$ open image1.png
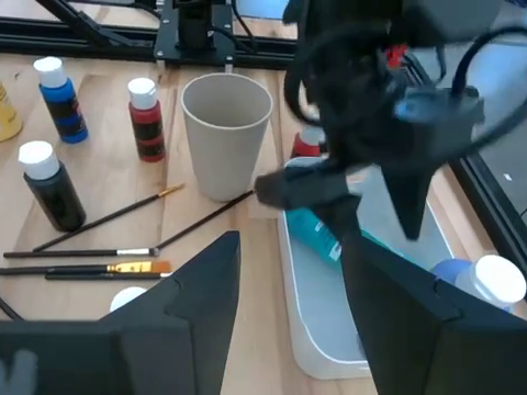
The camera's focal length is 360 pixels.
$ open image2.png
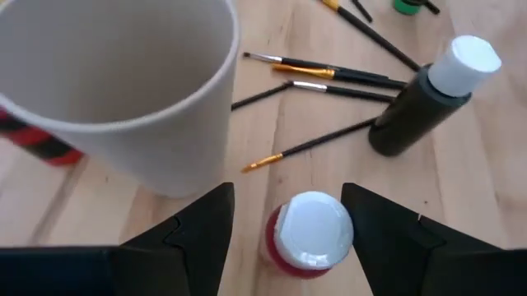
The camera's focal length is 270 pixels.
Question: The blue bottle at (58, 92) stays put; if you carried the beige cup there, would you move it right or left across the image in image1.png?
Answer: left

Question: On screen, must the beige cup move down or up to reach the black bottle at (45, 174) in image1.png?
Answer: down

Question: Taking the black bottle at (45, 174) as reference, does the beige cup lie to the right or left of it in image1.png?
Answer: right

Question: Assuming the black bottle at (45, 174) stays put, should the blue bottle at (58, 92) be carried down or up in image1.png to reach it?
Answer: down

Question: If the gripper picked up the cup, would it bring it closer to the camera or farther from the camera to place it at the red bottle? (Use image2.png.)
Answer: closer

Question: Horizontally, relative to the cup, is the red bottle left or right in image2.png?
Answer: right

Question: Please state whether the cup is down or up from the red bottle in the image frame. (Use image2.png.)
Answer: up

